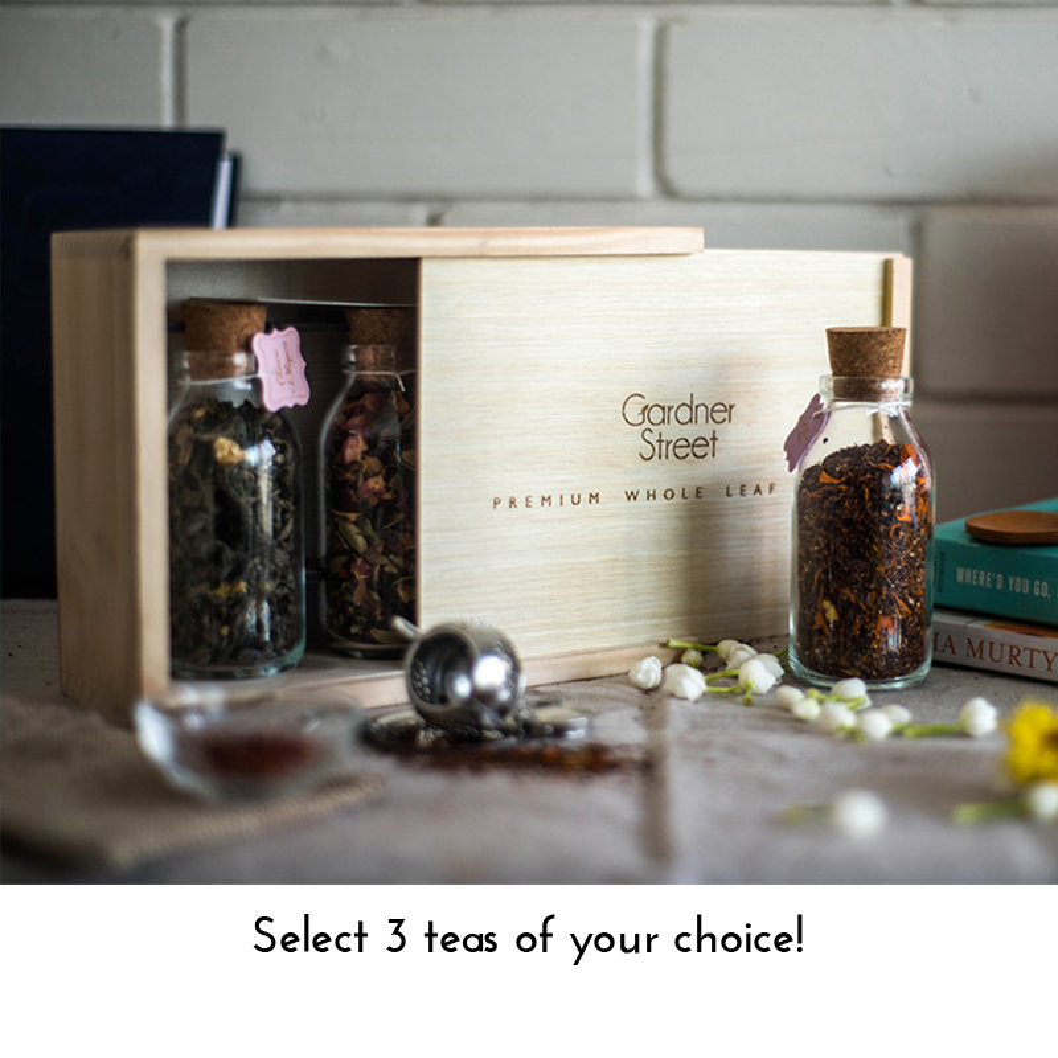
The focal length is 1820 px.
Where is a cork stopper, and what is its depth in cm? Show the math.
Pixel: (221, 337)
Edges: (196, 380), (241, 302)
Size in pixels = √((241 - 196)² + (380 - 302)²) = 90 px
Physical size ≈ 2.9 cm
Depth = focal length · physical size / size in pixels = 1820 · 2.9 / 90 = 58.6 cm
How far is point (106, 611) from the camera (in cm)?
57.0
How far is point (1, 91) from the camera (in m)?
0.796
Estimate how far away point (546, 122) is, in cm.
79.3
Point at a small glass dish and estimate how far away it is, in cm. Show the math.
Pixel: (249, 742)
Edges: (138, 739), (357, 742)
Size in pixels = √((357 - 138)² + (742 - 739)²) = 219 px
Physical size ≈ 6.1 cm
Depth = focal length · physical size / size in pixels = 1820 · 6.1 / 219 = 50.7 cm
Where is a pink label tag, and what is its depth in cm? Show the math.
Pixel: (281, 369)
Edges: (275, 331), (287, 406)
Size in pixels = √((287 - 275)² + (406 - 331)²) = 76 px
Physical size ≈ 2.6 cm
Depth = focal length · physical size / size in pixels = 1820 · 2.6 / 76 = 62.3 cm
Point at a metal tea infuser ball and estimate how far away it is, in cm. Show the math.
Pixel: (470, 691)
Edges: (406, 675), (586, 717)
Size in pixels = √((586 - 406)² + (717 - 675)²) = 185 px
Physical size ≈ 5.7 cm
Depth = focal length · physical size / size in pixels = 1820 · 5.7 / 185 = 56.1 cm
